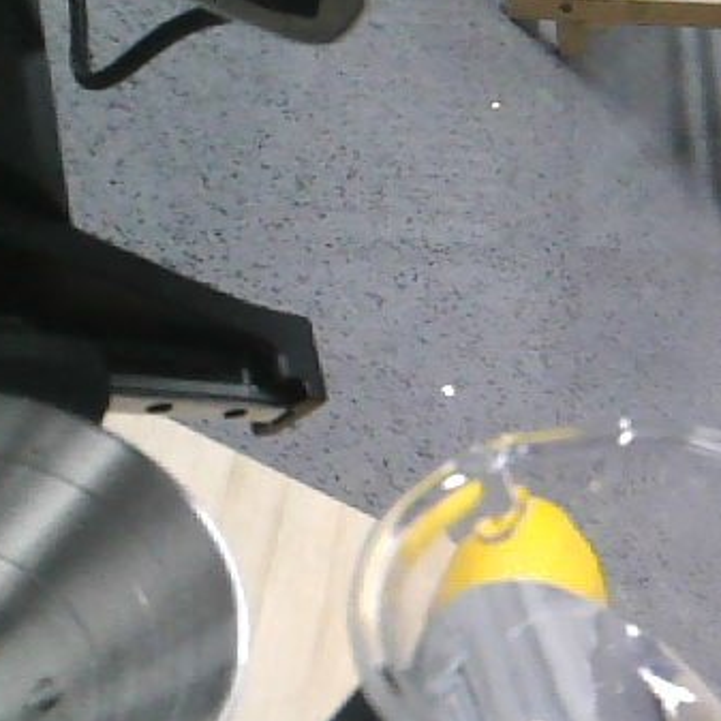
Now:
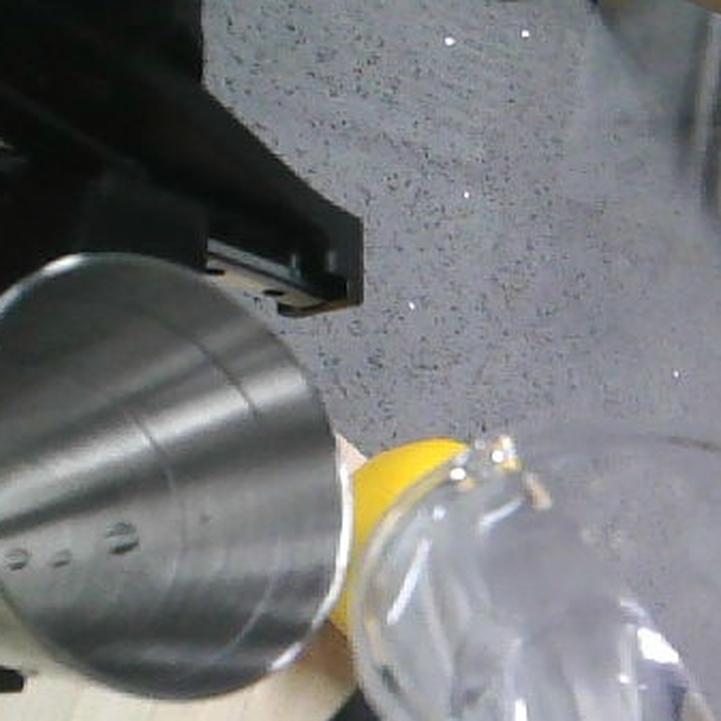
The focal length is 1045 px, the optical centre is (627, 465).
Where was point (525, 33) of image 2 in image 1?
[495, 104]
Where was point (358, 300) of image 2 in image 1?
[324, 397]
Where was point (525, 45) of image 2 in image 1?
[499, 116]
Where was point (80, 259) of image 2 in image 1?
moved
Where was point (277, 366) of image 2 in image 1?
moved
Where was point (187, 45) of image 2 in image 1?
moved
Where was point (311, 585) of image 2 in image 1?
moved
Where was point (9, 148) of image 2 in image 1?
moved
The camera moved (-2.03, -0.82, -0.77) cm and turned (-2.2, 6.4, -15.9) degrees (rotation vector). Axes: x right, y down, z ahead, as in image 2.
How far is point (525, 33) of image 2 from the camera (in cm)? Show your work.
Same point in image 1: (495, 104)
Lens distortion: small
With the camera's turn undone = (495, 104) rotated by (2.2, -6.4, 15.9) degrees = (487, 13)
Disparity in x = 487 - 525 = -38 px
Pixels from centre = 487 - 627 = -140 px
Depth = (focal length * move right - pixels from centre * move ahead) / disparity = (1045 * (-2.03) - (-140) * (-0.77)) / (-38) = (-2121.35 - 107.8) / (-38) = -2229.15 / (-38) = 58.7 cm
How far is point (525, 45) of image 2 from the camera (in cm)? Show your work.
Same point in image 1: (499, 116)
Lens distortion: small
With the camera's turn undone = (499, 116) rotated by (2.2, -6.4, 15.9) degrees = (487, 27)
Disparity in x = 487 - 525 = -38 px
Pixels from centre = 487 - 627 = -140 px
Depth = (focal length * move right - pixels from centre * move ahead) / disparity = (1045 * (-2.03) - (-140) * (-0.77)) / (-38) = (-2121.35 - 107.8) / (-38) = -2229.15 / (-38) = 58.7 cm
